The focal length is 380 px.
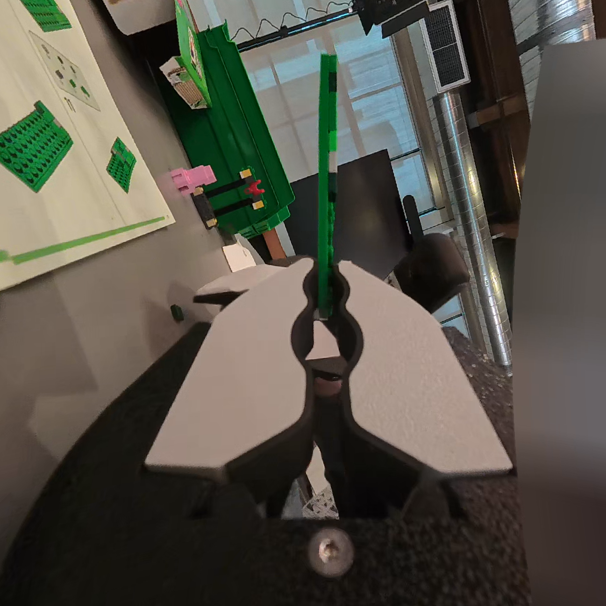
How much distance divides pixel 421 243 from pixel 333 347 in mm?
95

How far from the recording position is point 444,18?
310.0cm

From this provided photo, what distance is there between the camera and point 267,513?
233 millimetres

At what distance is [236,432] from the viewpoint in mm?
71

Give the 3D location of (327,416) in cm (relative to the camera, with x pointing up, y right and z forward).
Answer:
(-8.2, 1.9, 27.7)

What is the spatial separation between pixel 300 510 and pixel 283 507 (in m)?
0.072

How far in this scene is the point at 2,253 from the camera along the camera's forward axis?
0.081 m

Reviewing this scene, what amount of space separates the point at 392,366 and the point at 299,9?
4.738 metres

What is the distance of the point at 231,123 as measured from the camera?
56.4 centimetres

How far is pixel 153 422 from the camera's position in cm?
7.4

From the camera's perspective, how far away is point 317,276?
122 mm

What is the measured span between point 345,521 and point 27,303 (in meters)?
0.099

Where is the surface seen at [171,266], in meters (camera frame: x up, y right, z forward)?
(0.025, -0.086, 0.256)

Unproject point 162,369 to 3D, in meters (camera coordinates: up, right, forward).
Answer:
(-0.014, -0.030, 0.085)

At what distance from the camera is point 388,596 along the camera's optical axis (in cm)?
4.6

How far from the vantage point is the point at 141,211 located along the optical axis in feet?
0.742

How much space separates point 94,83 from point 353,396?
26.0 cm
